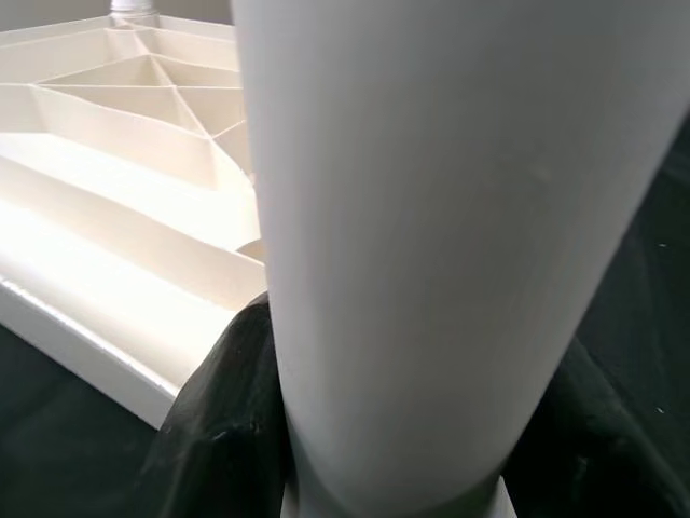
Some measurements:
(1) How far apart are the surface at (502, 487) and the surface at (55, 396) in real space, point to point (centimeters)?
Solution: 16.8 cm
(2) Say which is nearer to the lens: the surface at (563, 200) or the surface at (115, 405).
Solution: the surface at (563, 200)
(3) Estimate how far from the lens the surface at (599, 134) is. I need it in centimeters.
Solution: 4.3 cm
(4) Could you check if the surface at (502, 487) is closer to the camera than 2.8 cm?
Solution: nope
(5) How far is the surface at (115, 405) away from the surface at (599, 134) (centimeters)?
Solution: 17.8 cm
